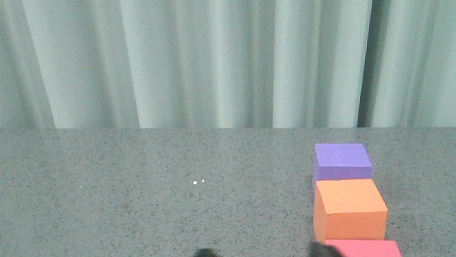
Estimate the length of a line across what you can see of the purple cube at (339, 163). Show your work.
Real size ≈ 6.6 cm
Endpoints: (314, 163), (372, 163)
Size in pixels = 372 − 314 = 58 px
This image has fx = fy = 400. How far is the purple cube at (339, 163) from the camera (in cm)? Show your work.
Depth = focal length × real size ÷ size in pixels = 400 × 6.6 ÷ 58 = 45.5 cm
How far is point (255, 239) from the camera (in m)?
0.44
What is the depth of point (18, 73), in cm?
69.4
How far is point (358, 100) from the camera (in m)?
0.69
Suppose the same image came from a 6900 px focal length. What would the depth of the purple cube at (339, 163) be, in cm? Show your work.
Depth = focal length × real size ÷ size in pixels = 6900 × 6.6 ÷ 58 = 785.2 cm
